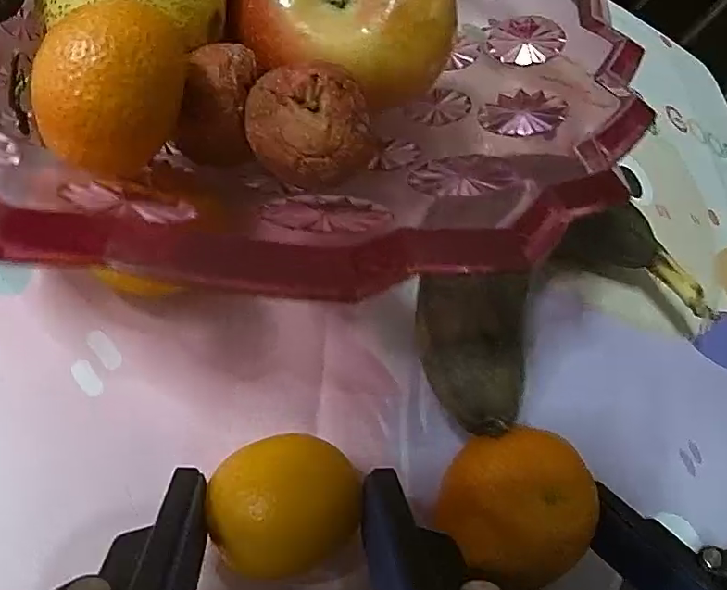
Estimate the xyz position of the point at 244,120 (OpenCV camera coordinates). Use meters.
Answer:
(-0.027, -0.042, 0.130)

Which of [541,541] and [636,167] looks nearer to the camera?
[541,541]

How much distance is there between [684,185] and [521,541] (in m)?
0.244

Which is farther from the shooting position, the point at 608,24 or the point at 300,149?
the point at 608,24

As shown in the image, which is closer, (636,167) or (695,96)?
(636,167)

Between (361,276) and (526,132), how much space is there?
9.8 cm

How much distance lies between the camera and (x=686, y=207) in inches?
10.78

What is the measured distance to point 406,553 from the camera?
0.088 meters

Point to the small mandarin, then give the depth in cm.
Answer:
(283,513), 10.6 cm

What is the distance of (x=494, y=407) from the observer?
13.6cm

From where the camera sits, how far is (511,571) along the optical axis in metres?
0.127

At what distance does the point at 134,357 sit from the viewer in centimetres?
14.0

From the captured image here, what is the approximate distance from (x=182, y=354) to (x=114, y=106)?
70 mm

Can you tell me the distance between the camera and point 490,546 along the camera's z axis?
0.128m

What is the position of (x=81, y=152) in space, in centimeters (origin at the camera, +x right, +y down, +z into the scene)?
(-5.7, -3.1, 10.5)

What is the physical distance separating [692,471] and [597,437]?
6.2 centimetres

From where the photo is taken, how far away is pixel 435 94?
0.188 metres

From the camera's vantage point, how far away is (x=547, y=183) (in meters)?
0.127
